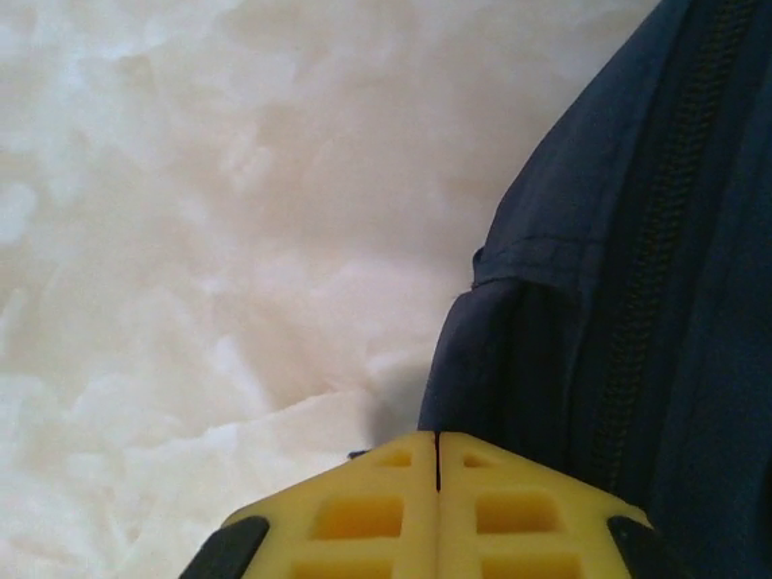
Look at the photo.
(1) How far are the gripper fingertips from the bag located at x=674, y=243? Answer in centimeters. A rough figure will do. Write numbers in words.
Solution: Five centimetres
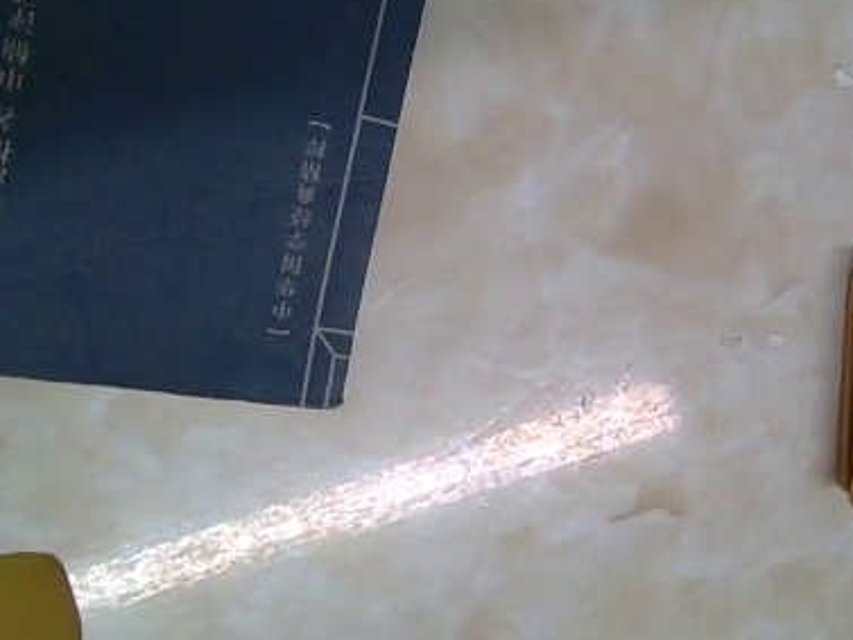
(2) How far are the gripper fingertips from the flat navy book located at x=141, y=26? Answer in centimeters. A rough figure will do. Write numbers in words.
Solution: Fourteen centimetres
